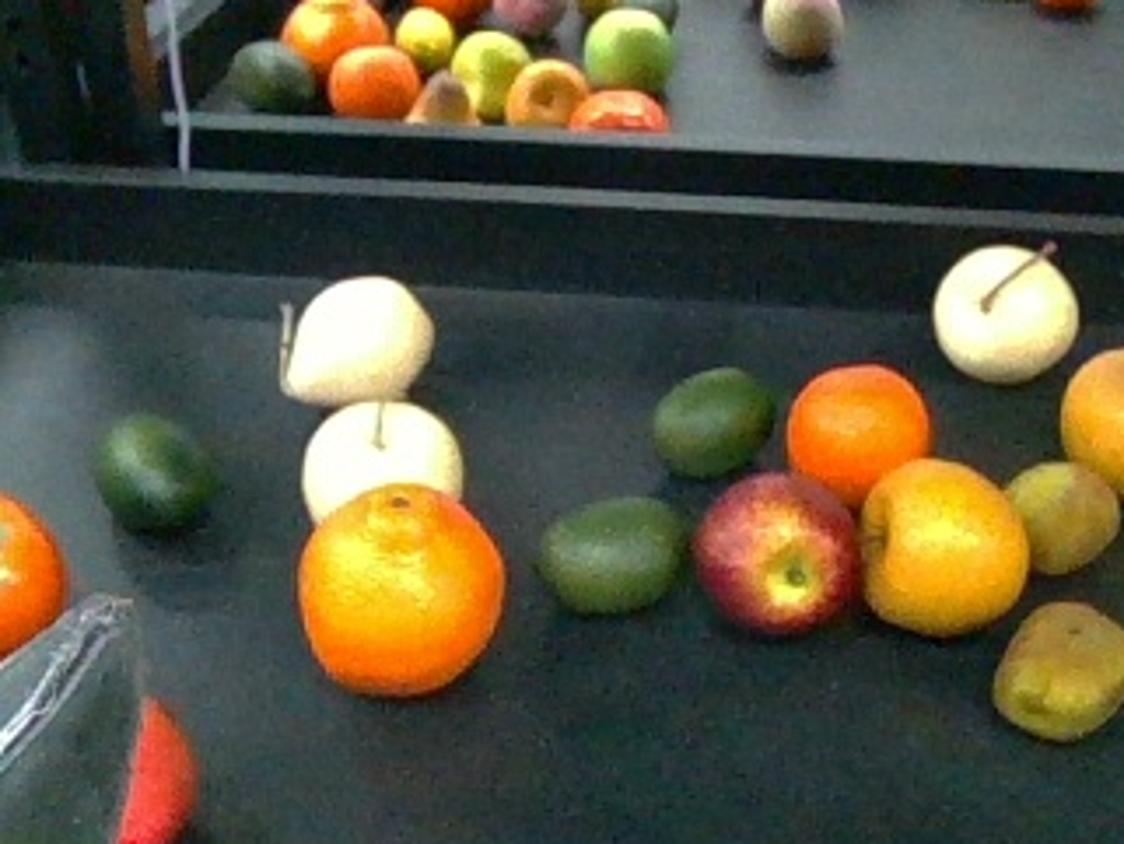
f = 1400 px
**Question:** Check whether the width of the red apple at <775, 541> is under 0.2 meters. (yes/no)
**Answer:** yes

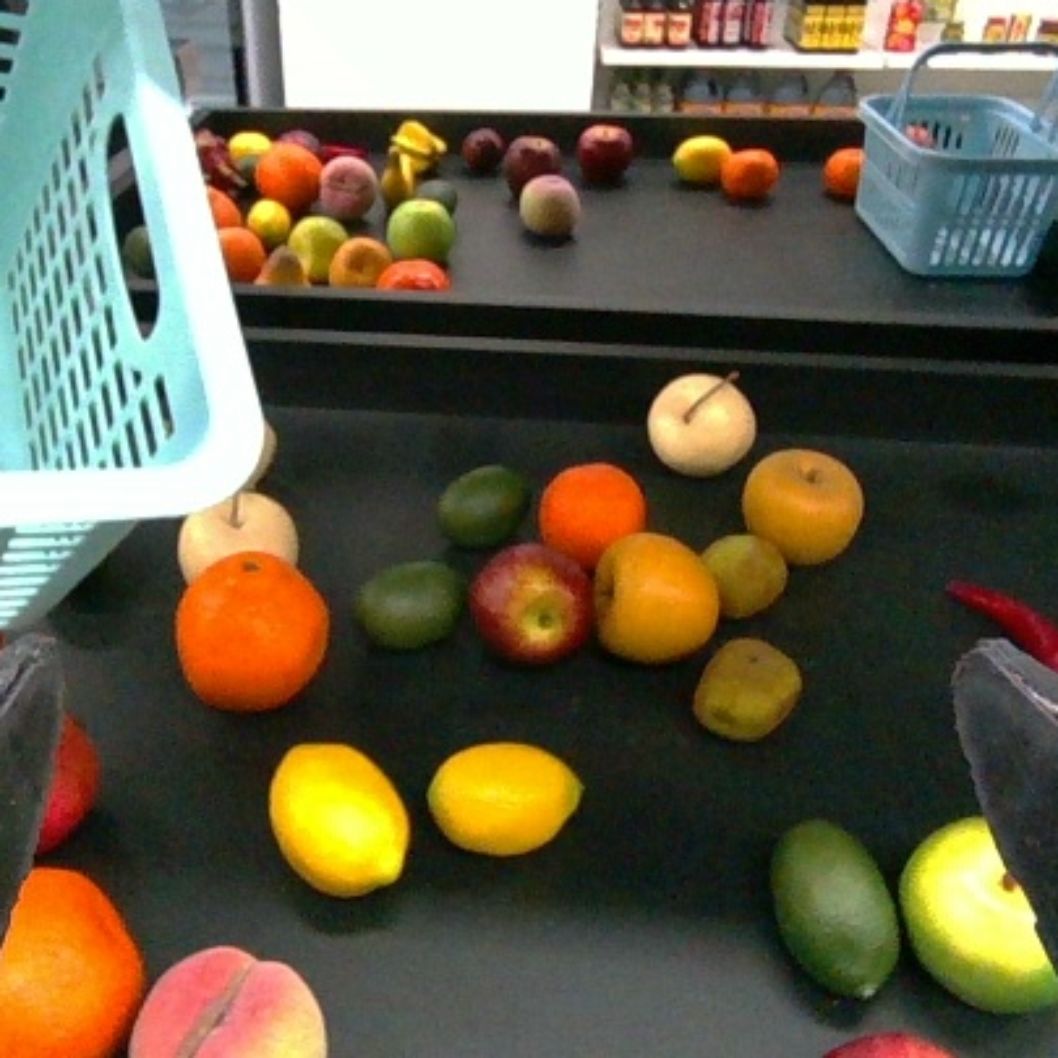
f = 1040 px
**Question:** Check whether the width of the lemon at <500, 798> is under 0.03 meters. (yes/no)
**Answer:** no

